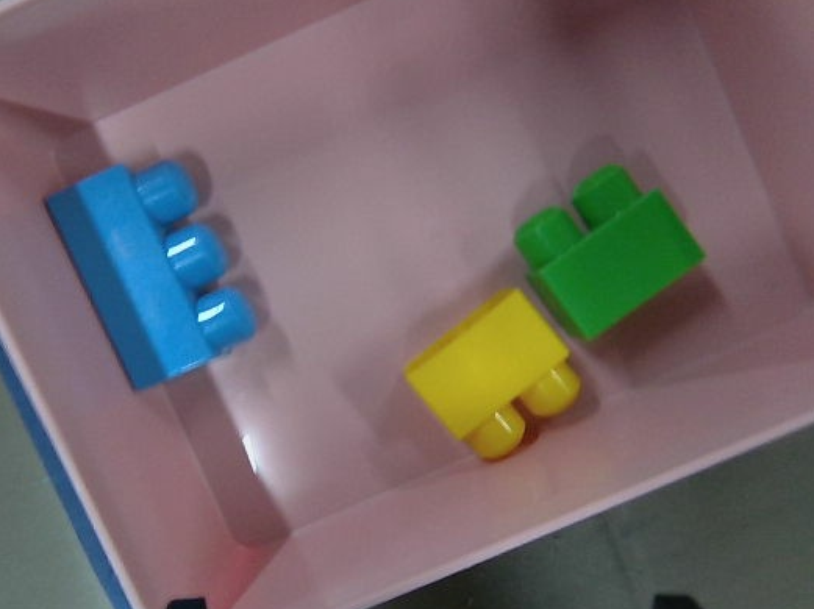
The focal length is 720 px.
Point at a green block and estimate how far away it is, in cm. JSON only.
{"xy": [597, 275], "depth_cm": 31.3}
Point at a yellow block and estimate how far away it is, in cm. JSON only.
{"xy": [503, 356], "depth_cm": 31.7}
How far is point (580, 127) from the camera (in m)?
0.341
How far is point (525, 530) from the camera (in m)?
0.254
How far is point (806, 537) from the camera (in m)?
0.355
